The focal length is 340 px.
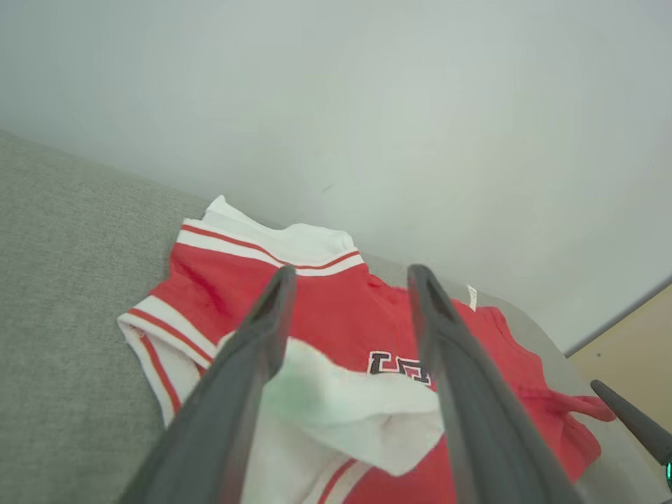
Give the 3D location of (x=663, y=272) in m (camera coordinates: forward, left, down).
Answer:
(1.018, -1.060, 0.065)

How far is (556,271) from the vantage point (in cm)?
83.2

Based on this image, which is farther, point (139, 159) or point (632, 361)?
point (632, 361)

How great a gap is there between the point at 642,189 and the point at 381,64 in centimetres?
71.3

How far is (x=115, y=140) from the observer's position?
1.294 ft

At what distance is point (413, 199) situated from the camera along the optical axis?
0.568 metres

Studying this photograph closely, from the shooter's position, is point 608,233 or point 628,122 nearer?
point 628,122

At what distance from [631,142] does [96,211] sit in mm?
852

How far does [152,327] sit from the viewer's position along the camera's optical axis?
17.5 cm

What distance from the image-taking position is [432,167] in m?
0.538

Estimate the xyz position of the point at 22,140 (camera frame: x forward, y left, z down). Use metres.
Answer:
(0.248, 0.228, -0.082)

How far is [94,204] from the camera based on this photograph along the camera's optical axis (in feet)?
0.773

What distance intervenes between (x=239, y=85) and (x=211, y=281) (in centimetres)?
28.3

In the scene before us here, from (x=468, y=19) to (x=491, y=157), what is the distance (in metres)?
0.214

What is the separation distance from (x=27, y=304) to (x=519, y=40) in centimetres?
57.9

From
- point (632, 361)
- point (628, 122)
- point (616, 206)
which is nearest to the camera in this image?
point (628, 122)

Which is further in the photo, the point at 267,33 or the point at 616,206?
the point at 616,206

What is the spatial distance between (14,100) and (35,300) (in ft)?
1.030

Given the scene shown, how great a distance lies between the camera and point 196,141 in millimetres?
420

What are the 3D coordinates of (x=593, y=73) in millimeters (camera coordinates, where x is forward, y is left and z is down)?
(511, -402, -280)

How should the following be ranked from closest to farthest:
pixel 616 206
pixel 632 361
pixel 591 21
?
pixel 591 21 < pixel 616 206 < pixel 632 361

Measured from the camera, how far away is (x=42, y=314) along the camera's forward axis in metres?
0.157

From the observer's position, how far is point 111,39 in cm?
33.9
